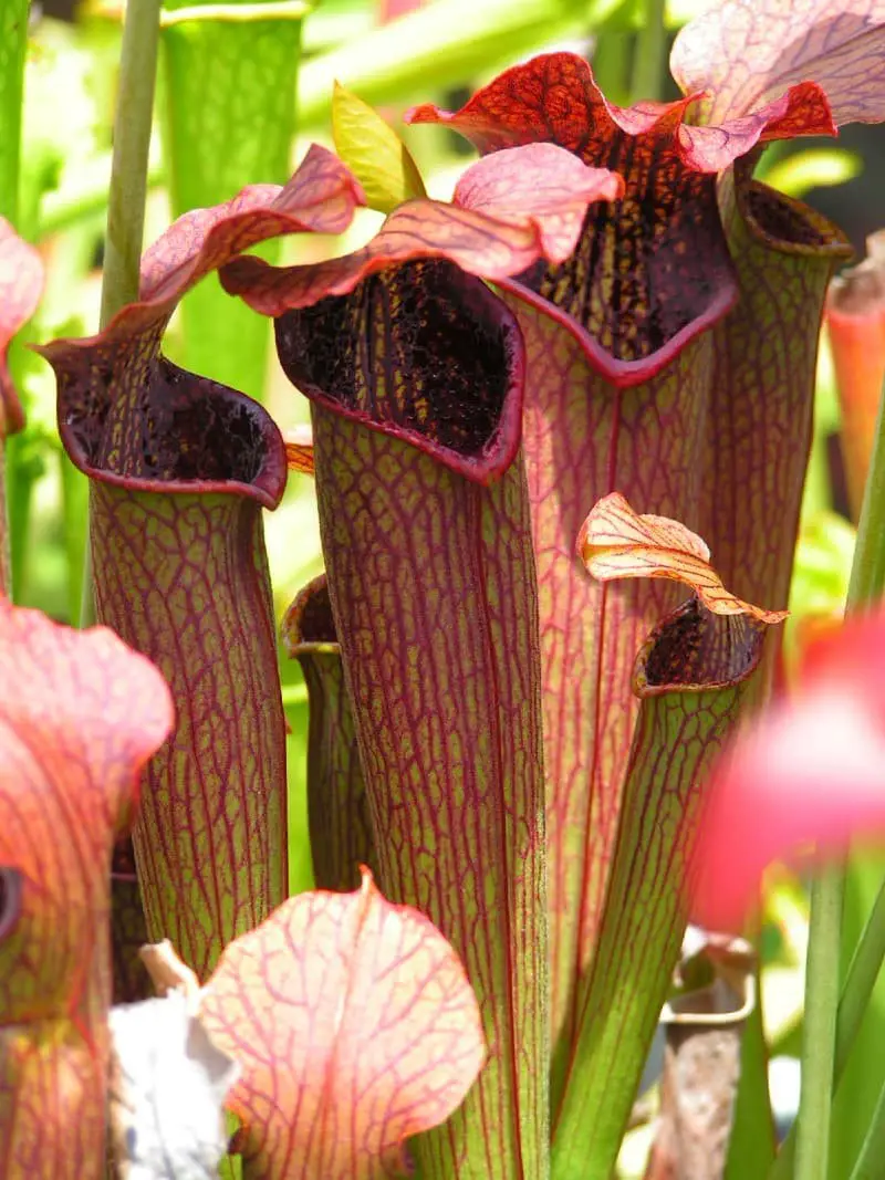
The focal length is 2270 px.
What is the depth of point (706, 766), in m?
0.548
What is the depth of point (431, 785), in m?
0.520
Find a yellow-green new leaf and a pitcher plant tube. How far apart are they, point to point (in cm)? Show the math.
Yellow-green new leaf: at (373, 153), depth ≈ 51.2 cm
Pitcher plant tube: at (194, 566), depth ≈ 50.3 cm
Gap across the image ≈ 10.1 cm
Depth gap = 51.2 - 50.3 = 0.9 cm
Total distance = √(gap across the image² + depth gap²) = √(10.1² + 0.9²) = 10.1 cm
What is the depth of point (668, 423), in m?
0.558
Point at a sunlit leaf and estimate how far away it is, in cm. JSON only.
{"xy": [656, 556], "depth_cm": 49.7}
